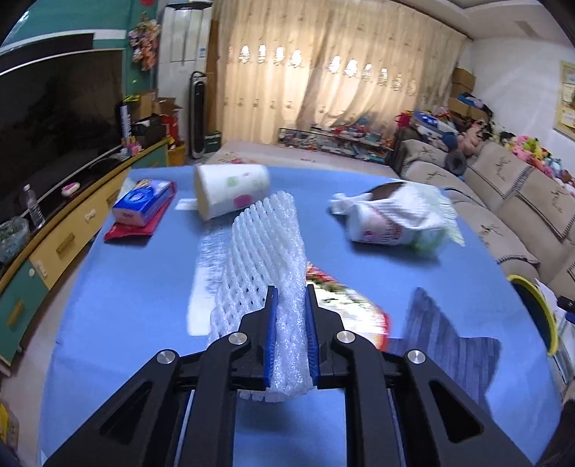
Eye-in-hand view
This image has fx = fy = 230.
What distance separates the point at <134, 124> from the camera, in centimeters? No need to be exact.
about 139 centimeters
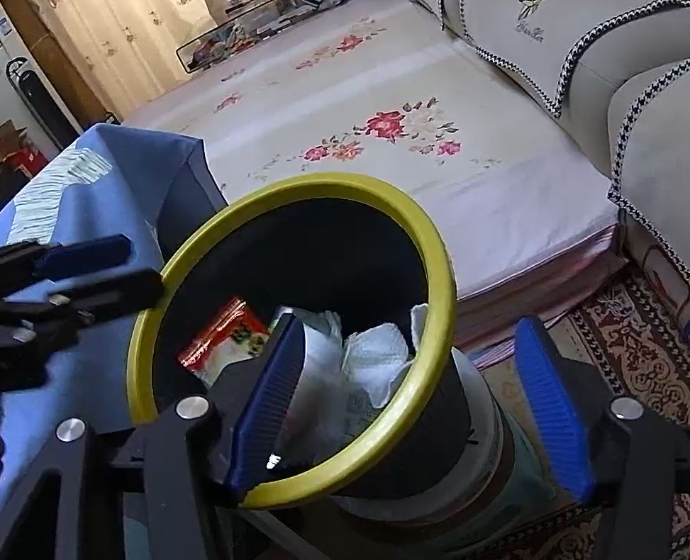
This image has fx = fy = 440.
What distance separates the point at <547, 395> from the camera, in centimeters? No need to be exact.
about 9 centimeters
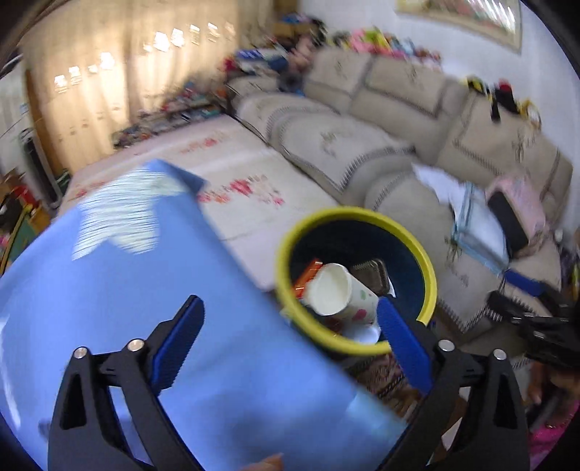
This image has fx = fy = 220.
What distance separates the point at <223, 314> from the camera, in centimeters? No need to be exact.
about 18 centimeters
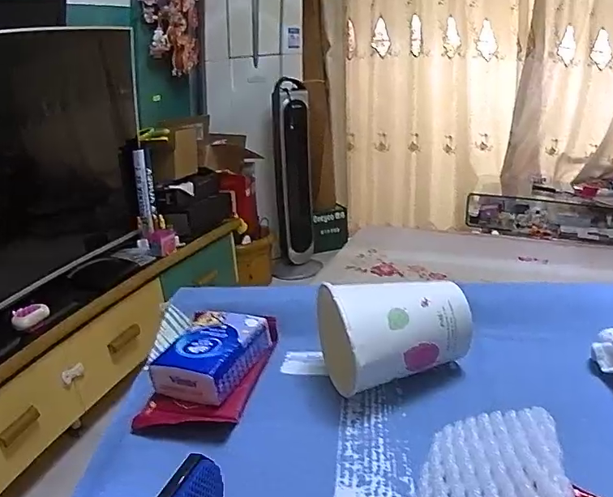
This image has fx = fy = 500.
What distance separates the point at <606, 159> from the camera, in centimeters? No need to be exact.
about 235 centimeters
